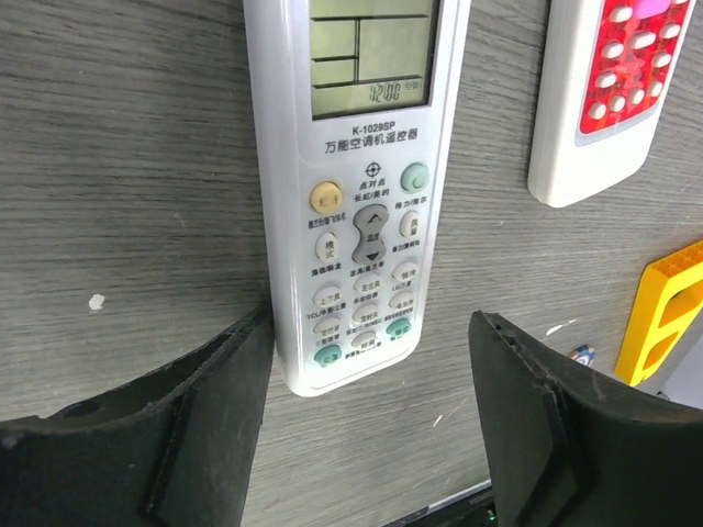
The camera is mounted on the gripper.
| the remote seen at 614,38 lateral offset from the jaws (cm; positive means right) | +7.2 |
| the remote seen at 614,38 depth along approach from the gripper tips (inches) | 2.4 |
